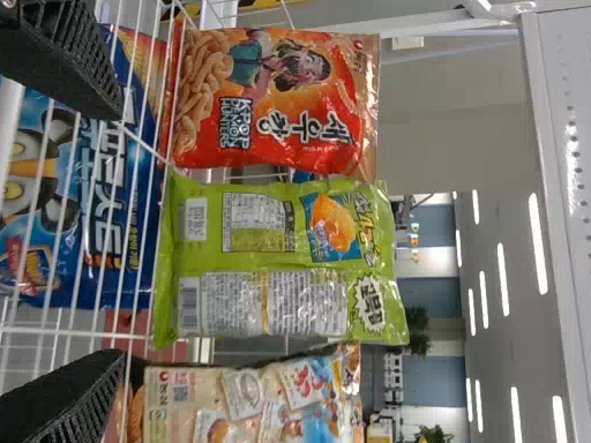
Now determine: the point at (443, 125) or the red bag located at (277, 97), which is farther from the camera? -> The point at (443, 125).
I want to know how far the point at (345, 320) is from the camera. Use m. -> 0.404 m.
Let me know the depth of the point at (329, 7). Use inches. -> 75.3 in.
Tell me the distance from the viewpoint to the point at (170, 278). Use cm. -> 39.8 cm.
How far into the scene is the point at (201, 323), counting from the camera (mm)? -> 385 mm.
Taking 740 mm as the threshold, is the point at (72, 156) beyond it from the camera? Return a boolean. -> False
